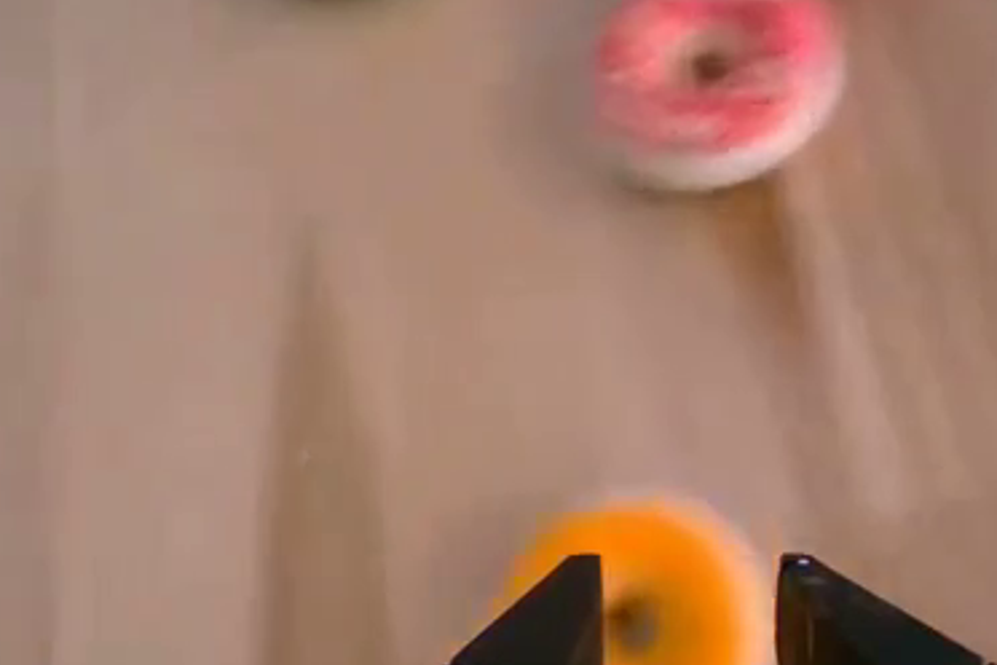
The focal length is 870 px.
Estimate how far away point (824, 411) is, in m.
0.16
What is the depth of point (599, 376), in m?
0.17
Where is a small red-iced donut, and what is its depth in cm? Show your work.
Pixel: (722, 57)
Endpoints: (598, 81), (841, 74)
Span in pixels = √((841 - 598)² + (81 - 74)²) = 243 px
True span ≈ 4.8 cm
Distance from the camera = focal length × true span / span in pixels = 870 × 4.8 / 243 = 17.2 cm
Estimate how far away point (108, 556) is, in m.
0.18
